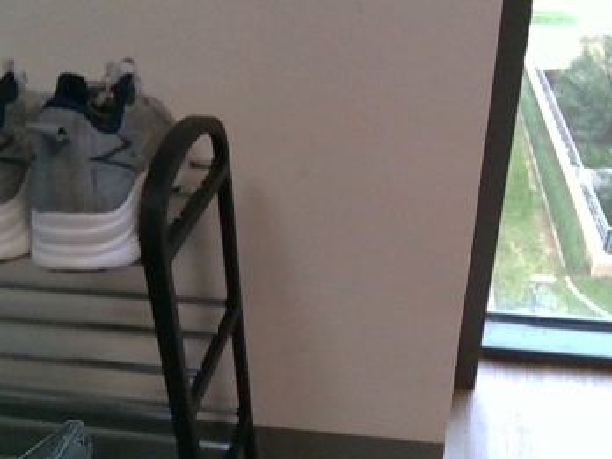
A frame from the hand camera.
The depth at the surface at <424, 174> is 61.7 centimeters.
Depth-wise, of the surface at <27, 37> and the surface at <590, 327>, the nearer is the surface at <27, 37>.
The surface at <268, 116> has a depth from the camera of 59.6 centimeters.
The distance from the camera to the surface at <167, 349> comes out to 48.4 centimeters.
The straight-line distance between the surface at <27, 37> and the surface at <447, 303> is 44.2 centimeters.
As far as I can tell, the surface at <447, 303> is 68.8 centimeters from the camera.
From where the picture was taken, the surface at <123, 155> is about 50.9 centimeters away.
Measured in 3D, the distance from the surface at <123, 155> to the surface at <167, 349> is 14.2 centimeters.
